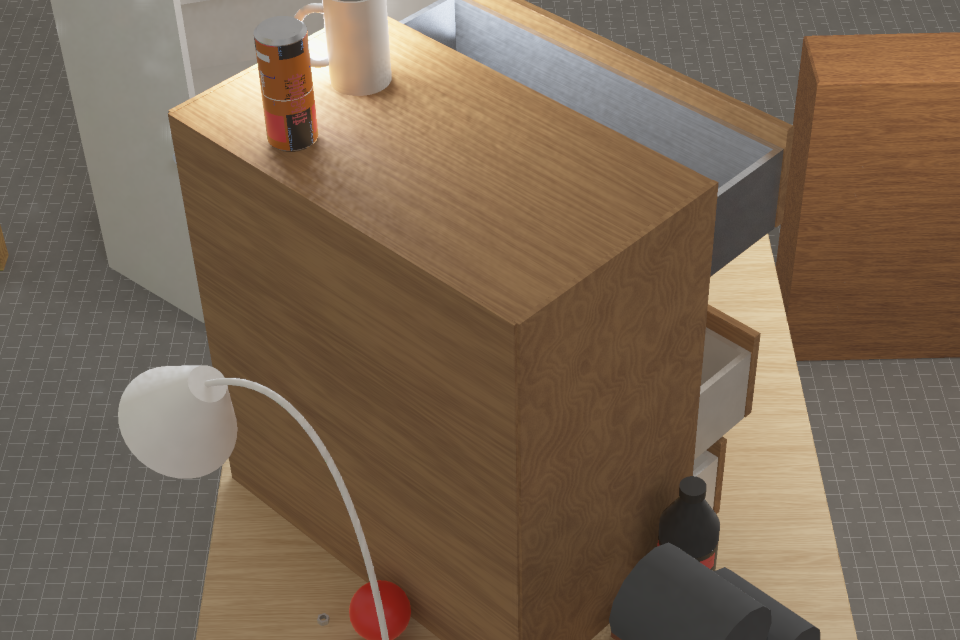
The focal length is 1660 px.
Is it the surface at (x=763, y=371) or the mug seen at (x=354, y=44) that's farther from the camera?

The surface at (x=763, y=371).

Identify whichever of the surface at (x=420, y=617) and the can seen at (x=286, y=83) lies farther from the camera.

The surface at (x=420, y=617).

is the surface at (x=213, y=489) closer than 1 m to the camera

No.

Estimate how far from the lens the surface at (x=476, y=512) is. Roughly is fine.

~1.7 m.

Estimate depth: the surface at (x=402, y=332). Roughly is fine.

~1.6 m.

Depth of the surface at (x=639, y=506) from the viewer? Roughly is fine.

~1.9 m.

